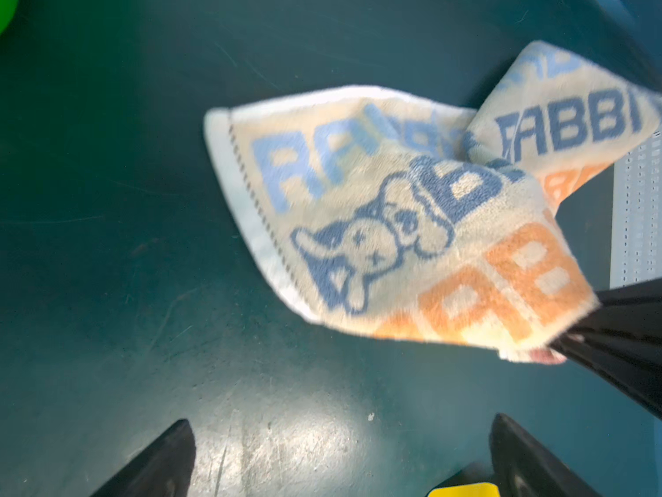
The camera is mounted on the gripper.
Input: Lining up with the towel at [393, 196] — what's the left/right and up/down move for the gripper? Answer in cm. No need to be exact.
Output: right by 3 centimetres, up by 3 centimetres
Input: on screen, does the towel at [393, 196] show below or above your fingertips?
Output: above
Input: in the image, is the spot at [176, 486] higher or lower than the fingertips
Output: lower
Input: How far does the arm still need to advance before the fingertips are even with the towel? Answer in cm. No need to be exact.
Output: around 11 centimetres
